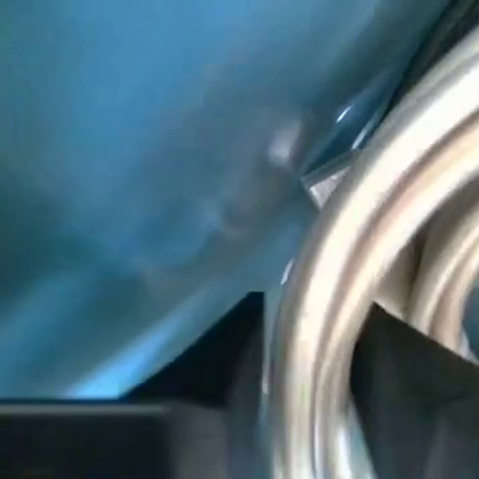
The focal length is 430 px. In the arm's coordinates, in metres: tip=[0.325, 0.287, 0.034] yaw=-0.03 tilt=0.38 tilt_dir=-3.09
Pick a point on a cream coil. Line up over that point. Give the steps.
Cream coil: pixel (375, 266)
Going straight down, the gripper lands at: (307, 311)
Error right in the picture: about 0.016 m
Error up in the picture: about 0.020 m
Picture right, in the arm's axes = (cos(yaw), sin(yaw)) = (cos(-0.03), sin(-0.03)) = (1.000, -0.030)
Picture up, in the arm's axes = (-sin(yaw), cos(yaw)) = (0.030, 1.000)
Move = error right * picture right + error up * picture up = 0.016 * (1.000, -0.030) + 0.020 * (0.030, 1.000) = (0.017, 0.020) m
New position = tip + move = (0.325, 0.287) + (0.017, 0.020) = (0.342, 0.307) m
Length of the move = sqrt(0.017^2 + 0.020^2) = 0.026 m
Lined up before the move (within 0.02 m)? 0.026 >= 0.02, so no
